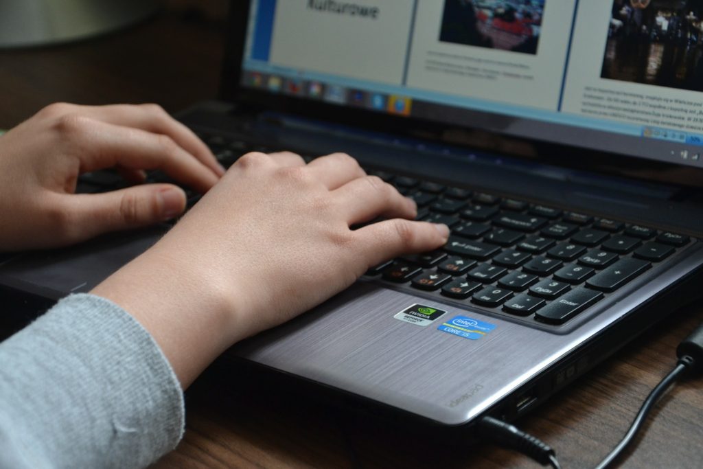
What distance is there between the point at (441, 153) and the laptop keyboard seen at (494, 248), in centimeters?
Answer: approx. 14.6 cm
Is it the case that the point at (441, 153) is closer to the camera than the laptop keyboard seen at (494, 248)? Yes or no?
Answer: no
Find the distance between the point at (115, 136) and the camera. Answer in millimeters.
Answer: approx. 679 mm
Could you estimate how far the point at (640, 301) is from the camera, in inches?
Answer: approx. 22.5 in
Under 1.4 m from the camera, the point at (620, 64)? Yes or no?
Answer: yes
